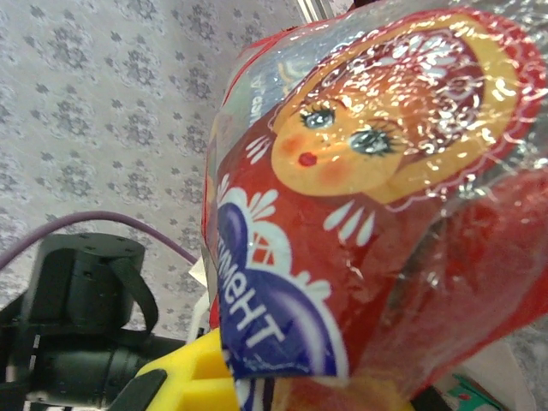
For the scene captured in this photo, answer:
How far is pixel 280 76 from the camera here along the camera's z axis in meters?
0.088

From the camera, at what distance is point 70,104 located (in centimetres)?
43.8

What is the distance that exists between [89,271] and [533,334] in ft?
1.734

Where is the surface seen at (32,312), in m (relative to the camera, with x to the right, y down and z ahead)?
(-0.159, 0.069, 0.216)

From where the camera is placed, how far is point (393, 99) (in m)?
0.065

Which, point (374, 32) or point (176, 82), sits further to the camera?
point (176, 82)

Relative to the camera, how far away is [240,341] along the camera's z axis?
56 millimetres

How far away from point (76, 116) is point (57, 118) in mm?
22

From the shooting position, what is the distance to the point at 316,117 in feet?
0.230

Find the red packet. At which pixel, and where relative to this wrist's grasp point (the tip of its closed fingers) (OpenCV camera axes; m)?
[385, 215], offset (0.017, -0.034, -0.038)

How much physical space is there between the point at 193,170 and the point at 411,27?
512 mm

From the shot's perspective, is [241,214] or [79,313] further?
[79,313]

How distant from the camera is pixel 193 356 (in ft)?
0.225

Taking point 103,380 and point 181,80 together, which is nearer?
point 103,380

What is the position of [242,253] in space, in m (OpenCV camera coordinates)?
(-0.006, 0.009, 0.063)

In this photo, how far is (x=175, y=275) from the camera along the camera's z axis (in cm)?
59.8

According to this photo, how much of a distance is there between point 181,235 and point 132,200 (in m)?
0.106

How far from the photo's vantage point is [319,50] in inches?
3.41
